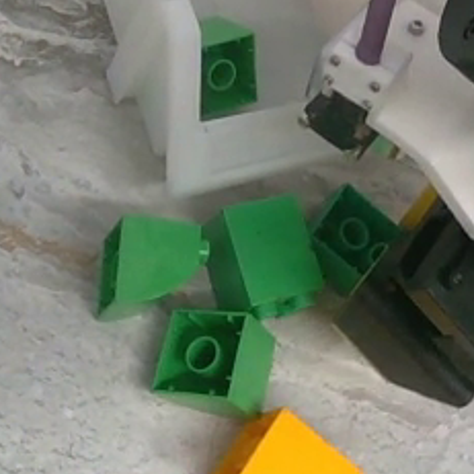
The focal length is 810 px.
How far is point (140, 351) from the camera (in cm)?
29.7
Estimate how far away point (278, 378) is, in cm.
31.6
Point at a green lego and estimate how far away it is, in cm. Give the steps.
Location: (214, 360)
Opposite edges: (164, 346), (269, 372)
Apparent size = sqrt((269 - 164)^2 + (372 - 346)^2) = 108 px
Physical size: about 4.0 cm
Distance from the camera = focal length * physical size / apparent size = 810 * 4.0 / 108 = 30.0 cm
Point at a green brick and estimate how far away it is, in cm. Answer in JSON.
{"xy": [356, 234], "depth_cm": 33.3}
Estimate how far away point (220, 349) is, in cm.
28.6
